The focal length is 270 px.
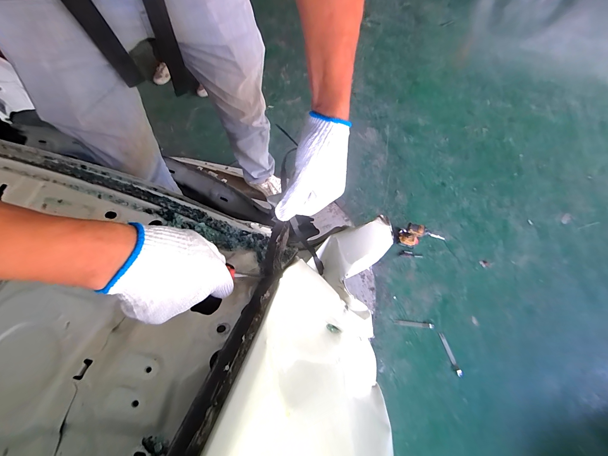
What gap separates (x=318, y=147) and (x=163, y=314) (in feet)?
0.810

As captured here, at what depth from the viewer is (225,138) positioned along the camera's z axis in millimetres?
2112

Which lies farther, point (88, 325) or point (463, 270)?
point (463, 270)

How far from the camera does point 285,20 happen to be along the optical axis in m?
2.363

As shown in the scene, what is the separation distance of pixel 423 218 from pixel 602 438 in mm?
1416

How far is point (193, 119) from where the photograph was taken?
210.0 cm

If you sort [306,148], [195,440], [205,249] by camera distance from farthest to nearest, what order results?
[306,148]
[205,249]
[195,440]

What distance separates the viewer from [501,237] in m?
1.811

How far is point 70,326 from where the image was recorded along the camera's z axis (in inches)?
12.25

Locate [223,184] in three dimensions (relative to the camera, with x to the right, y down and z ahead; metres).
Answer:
(-0.267, -0.145, 0.904)

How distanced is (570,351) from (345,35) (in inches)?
81.60

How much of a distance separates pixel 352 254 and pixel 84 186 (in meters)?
0.446

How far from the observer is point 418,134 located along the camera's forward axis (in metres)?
2.067

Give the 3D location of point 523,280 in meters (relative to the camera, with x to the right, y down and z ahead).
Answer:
(1.367, 0.327, 1.701)

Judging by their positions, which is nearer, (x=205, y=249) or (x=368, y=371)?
(x=205, y=249)

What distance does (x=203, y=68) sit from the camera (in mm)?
565

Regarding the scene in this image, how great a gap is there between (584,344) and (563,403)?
0.347m

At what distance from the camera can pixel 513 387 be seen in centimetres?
146.8

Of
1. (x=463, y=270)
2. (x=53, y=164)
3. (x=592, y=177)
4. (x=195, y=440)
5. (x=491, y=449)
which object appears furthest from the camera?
(x=592, y=177)

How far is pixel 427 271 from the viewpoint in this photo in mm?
1713

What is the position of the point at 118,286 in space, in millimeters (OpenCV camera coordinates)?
(-163, 51, 240)

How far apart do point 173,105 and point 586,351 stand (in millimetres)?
3067

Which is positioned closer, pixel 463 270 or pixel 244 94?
pixel 244 94
